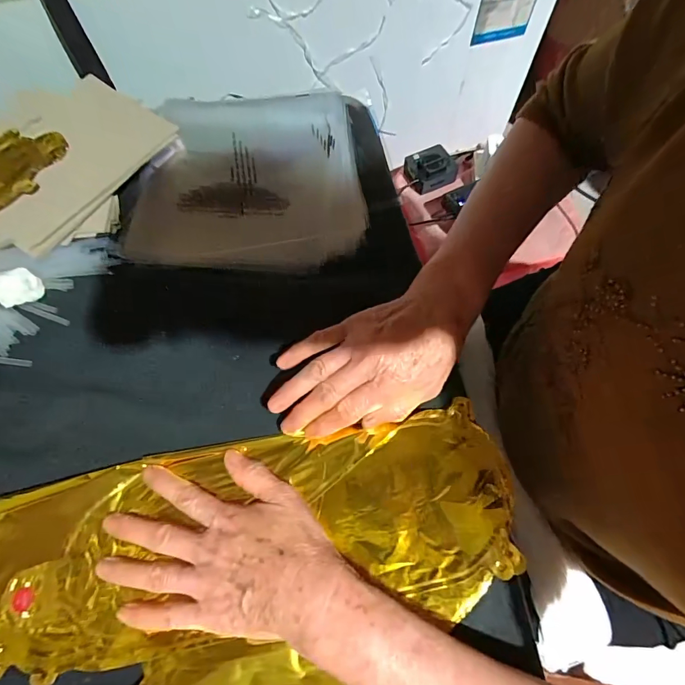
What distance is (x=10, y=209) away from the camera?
1.331 ft

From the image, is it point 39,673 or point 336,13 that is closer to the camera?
point 39,673

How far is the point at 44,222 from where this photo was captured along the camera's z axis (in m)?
0.40

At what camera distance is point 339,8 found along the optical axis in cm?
56.3

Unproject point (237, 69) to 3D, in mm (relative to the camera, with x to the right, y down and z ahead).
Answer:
(-160, -415, 609)

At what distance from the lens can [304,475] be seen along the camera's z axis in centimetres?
33.1

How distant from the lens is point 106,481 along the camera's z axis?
1.072ft

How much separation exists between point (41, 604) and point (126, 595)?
0.191ft

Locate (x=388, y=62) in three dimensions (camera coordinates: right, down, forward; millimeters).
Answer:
(75, -458, 661)

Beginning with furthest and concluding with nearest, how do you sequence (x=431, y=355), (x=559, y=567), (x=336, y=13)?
(x=336, y=13), (x=559, y=567), (x=431, y=355)

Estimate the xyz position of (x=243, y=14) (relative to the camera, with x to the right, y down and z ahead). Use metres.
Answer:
(-0.134, -0.439, 0.535)

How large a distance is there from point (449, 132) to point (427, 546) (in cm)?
78.9

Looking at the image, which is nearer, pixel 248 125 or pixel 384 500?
pixel 384 500

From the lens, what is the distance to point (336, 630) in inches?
9.62

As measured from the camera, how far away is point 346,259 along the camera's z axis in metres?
0.41

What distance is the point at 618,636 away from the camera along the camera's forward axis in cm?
42.7

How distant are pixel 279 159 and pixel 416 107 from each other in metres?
0.44

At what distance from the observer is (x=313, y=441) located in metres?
0.34

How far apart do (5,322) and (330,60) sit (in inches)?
22.46

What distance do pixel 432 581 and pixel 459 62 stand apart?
0.77 meters

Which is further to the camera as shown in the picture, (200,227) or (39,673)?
(200,227)

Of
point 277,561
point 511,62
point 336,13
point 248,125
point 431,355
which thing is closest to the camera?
point 277,561

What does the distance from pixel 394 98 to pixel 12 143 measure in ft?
1.91
